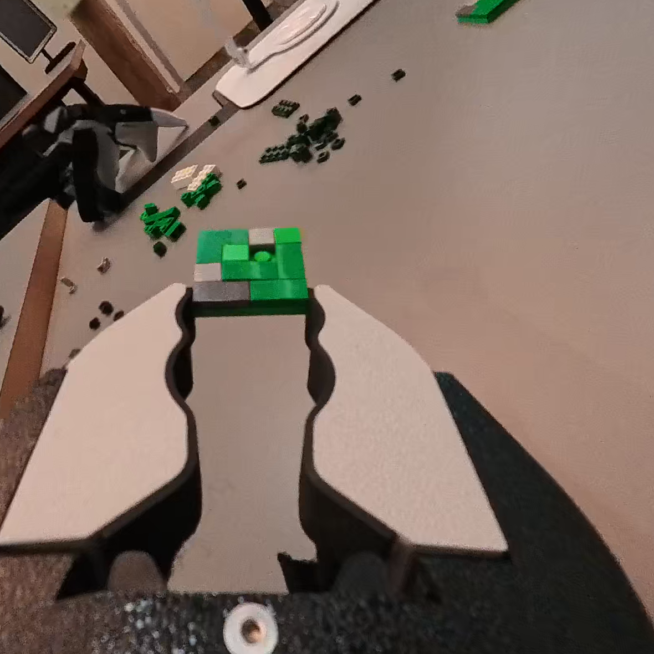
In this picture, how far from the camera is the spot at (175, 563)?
190 mm
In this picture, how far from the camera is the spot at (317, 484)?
72 mm
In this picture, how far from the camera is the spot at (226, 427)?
223 mm
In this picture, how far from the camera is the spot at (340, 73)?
399 mm
